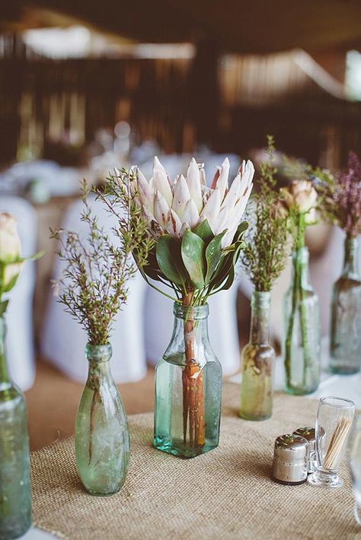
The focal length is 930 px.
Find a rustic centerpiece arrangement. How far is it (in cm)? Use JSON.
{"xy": [96, 314], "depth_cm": 105.0}
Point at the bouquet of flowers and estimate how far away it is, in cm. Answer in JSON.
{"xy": [188, 246], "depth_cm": 111.9}
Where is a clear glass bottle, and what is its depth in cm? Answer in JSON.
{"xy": [188, 388], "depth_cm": 117.3}
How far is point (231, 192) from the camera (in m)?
1.13
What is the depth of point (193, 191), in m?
1.12
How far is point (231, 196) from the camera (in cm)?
113.2
